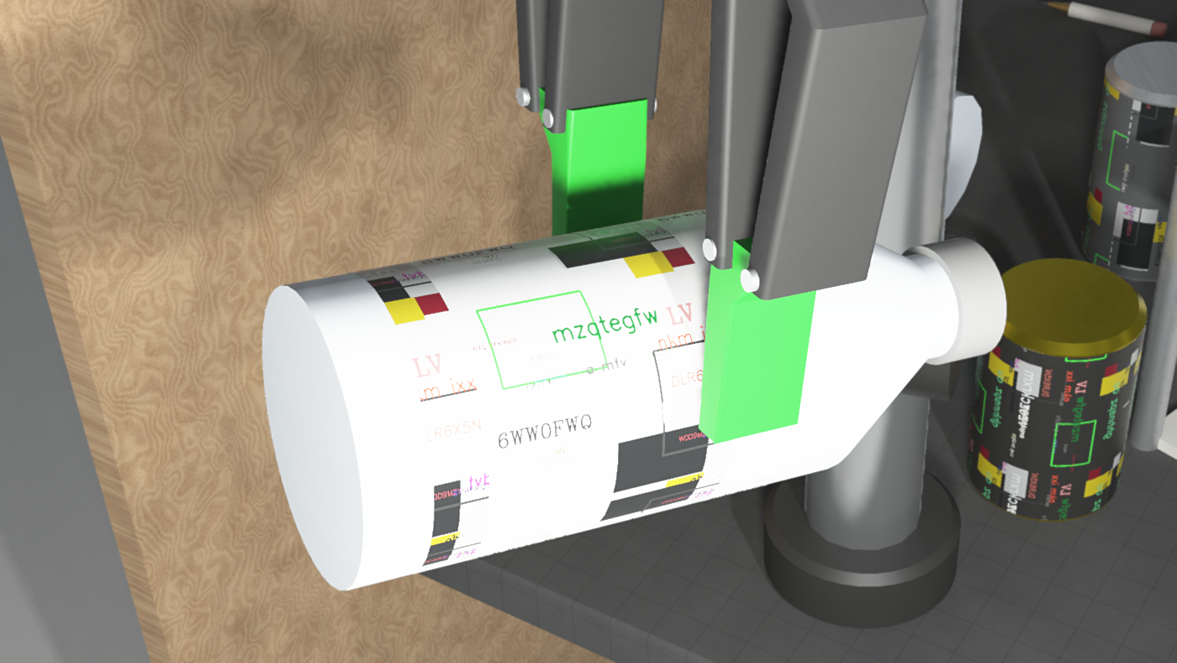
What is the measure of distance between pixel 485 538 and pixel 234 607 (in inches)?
31.59

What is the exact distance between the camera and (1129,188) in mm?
1002

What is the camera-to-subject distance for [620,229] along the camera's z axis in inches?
16.26

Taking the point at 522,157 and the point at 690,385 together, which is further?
the point at 522,157

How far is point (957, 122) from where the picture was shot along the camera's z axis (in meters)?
0.917

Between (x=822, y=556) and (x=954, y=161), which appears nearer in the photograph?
(x=822, y=556)

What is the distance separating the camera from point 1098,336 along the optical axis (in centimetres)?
82.6

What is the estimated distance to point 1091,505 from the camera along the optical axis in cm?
88.3

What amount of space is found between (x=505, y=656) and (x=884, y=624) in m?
0.705

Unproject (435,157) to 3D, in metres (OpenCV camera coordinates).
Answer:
(-0.100, -0.113, 1.189)

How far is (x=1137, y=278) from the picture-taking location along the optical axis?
1033 mm

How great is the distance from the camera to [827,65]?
12.84 inches

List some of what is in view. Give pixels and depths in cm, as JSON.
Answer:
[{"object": "bottle", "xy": [567, 388], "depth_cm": 37.9}]

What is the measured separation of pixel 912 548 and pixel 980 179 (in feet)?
1.206

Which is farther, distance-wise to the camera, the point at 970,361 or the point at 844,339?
the point at 970,361

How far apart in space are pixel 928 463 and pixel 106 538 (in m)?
1.244

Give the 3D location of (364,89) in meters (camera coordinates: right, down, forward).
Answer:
(-0.135, -0.145, 1.103)

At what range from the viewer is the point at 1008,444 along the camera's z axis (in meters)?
0.867
